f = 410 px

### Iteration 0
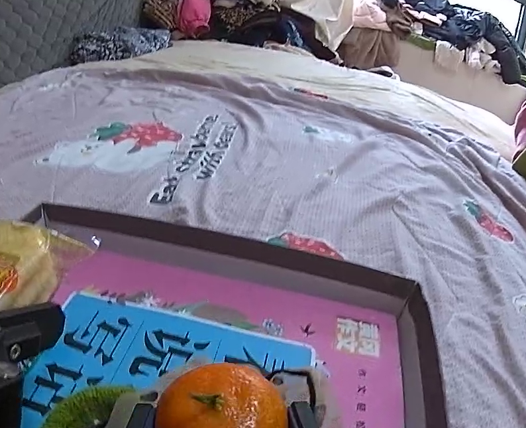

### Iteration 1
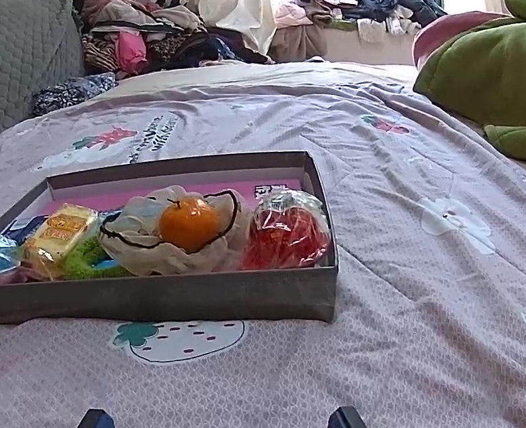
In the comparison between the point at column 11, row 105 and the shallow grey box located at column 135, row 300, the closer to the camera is the shallow grey box located at column 135, row 300.
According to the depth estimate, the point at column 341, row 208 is 365 millimetres from the camera.
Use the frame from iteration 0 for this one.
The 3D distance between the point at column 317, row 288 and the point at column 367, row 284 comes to 37 millimetres.
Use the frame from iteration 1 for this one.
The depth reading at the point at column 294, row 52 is 2566 millimetres.
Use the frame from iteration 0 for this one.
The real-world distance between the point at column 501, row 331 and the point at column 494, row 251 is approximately 129 millimetres.
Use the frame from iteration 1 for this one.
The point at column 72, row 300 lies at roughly 230 millimetres from the camera.
